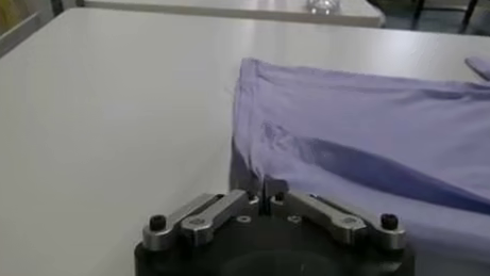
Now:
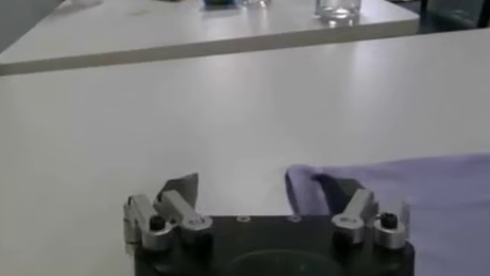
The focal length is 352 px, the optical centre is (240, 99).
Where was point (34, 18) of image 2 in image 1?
out of view
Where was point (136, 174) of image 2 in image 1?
[159, 66]
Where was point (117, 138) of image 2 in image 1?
[153, 50]
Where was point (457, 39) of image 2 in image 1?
[391, 34]
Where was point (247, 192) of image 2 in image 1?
[212, 82]
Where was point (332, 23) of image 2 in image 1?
[313, 11]
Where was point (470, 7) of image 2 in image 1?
out of view
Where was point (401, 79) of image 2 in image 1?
[332, 49]
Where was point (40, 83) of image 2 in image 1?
[113, 16]
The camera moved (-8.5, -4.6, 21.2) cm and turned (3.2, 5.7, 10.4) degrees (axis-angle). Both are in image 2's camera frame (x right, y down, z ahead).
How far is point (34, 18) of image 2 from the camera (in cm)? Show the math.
In image 1: out of view, so can't triangulate
Depth by eye ≈ 212.9 cm
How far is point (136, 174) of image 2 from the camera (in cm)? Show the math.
In image 1: (159, 66)
Lens distortion: small
With the camera's turn undone = (159, 66) rotated by (-3.2, -5.7, -10.4) degrees = (119, 104)
Disparity in y = 104 - 174 = -70 px
Pixels from centre = 104 - 99 = 5 px
Depth = (focal length * move down - pixels from centre * move ahead) / disparity = (352 * (-4.6) - 5 * 21.2) / (-70) = (-1619.2 - 106) / (-70) = -1725.2 / (-70) = 24.6 cm
